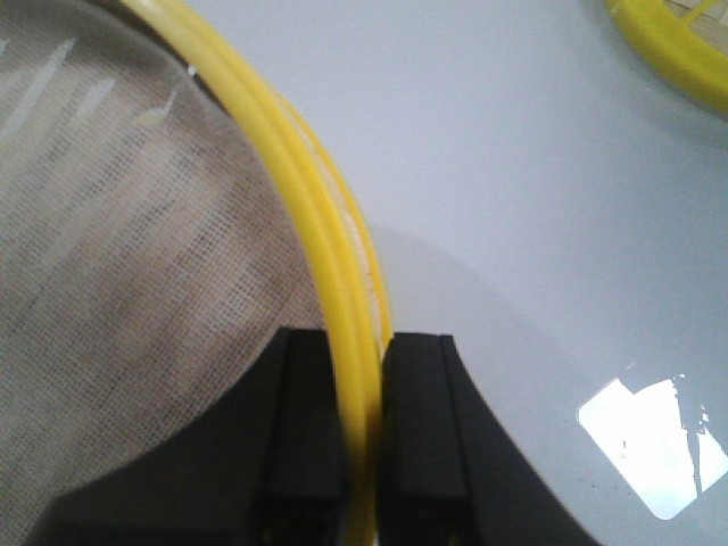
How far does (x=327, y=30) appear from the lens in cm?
30.4

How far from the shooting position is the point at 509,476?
0.247 feet

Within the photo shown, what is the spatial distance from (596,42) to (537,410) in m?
0.188

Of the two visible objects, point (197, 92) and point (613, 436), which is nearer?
point (197, 92)

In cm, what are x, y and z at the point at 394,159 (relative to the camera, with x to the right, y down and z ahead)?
(1.5, -4.5, 28.6)

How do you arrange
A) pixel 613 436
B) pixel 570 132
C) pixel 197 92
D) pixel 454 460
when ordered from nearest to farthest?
pixel 454 460 < pixel 197 92 < pixel 613 436 < pixel 570 132

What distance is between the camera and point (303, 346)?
0.107 meters

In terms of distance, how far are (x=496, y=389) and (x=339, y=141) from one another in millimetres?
145

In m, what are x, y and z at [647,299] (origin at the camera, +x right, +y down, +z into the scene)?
(0.132, 0.024, 0.263)

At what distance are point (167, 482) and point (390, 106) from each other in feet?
0.818

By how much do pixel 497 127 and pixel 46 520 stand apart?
0.263 m

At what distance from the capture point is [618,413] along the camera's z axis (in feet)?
0.830

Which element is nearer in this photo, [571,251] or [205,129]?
[205,129]

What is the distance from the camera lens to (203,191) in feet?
0.504

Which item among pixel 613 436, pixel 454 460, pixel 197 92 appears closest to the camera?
pixel 454 460

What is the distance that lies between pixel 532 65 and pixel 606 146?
56 millimetres

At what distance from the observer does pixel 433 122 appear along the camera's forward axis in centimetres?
28.8

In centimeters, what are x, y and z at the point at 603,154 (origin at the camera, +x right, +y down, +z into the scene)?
(11.8, -4.7, 27.9)

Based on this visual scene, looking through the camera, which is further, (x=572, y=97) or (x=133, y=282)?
(x=572, y=97)

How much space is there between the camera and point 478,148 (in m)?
0.284

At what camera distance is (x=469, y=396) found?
9.4cm

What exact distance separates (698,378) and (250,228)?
218 millimetres

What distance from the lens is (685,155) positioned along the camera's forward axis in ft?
0.905
